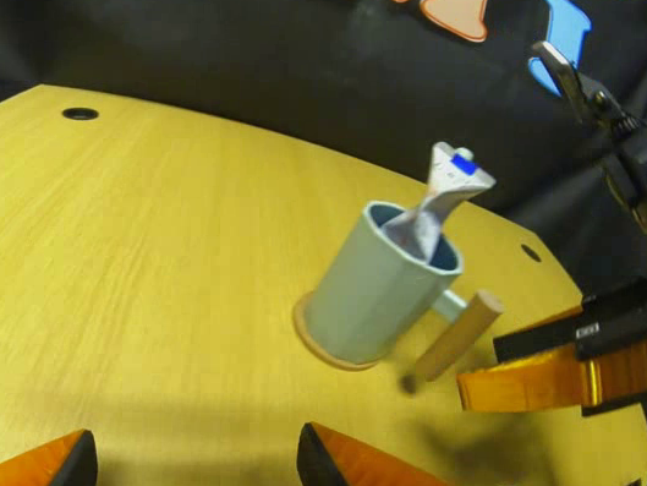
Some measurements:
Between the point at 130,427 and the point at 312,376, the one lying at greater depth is the point at 312,376.
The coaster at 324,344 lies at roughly 252mm from the camera.
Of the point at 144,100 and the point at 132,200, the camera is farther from the point at 144,100.
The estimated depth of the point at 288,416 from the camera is 206mm.
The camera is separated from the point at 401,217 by 234mm.
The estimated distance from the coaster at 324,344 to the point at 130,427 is 137mm.
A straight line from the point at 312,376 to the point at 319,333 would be 32mm long.
